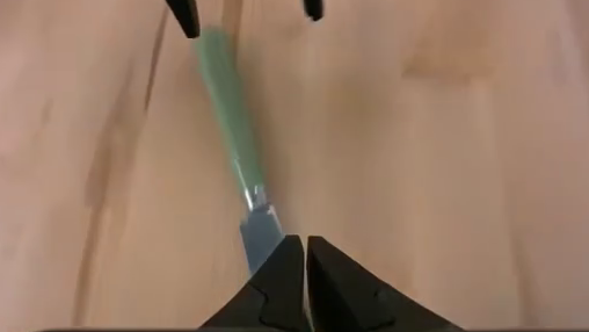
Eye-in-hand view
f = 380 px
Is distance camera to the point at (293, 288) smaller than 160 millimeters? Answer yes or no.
yes
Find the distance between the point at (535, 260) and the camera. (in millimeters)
167 millimeters
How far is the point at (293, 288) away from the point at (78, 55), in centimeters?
21 centimeters
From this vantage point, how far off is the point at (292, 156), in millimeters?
186 millimeters
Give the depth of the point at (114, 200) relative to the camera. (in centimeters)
18 centimeters
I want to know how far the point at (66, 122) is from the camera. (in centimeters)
19 centimeters
